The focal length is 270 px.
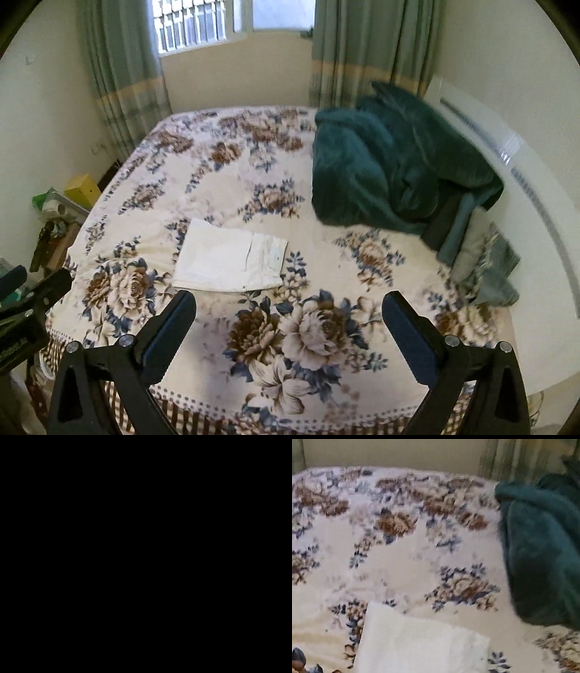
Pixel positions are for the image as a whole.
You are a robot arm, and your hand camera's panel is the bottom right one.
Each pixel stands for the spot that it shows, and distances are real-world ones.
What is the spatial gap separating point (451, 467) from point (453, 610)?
3.585 ft

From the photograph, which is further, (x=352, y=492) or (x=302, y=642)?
(x=352, y=492)

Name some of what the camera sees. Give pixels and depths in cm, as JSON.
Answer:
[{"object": "white pants", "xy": [421, 655], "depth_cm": 54.9}]

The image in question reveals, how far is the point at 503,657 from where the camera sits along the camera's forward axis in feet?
1.989

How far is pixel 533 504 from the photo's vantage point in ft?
2.986

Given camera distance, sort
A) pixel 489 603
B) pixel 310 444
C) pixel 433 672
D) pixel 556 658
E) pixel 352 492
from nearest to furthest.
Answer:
pixel 433 672 < pixel 556 658 < pixel 489 603 < pixel 352 492 < pixel 310 444

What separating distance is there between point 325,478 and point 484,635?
3.526 feet

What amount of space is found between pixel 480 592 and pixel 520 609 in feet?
0.406

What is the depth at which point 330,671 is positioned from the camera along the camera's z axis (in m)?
0.497

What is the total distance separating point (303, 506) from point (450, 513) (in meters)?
0.602

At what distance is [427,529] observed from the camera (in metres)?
0.948

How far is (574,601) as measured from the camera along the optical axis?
65.8cm

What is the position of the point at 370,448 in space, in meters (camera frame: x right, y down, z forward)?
(-0.361, -0.656, 1.493)

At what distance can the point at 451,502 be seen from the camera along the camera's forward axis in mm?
1114

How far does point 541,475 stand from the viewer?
4.941 ft

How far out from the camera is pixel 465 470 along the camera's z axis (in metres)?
1.554

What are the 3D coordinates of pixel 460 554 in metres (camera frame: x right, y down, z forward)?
(0.079, -0.005, 0.865)

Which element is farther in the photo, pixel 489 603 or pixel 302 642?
pixel 489 603
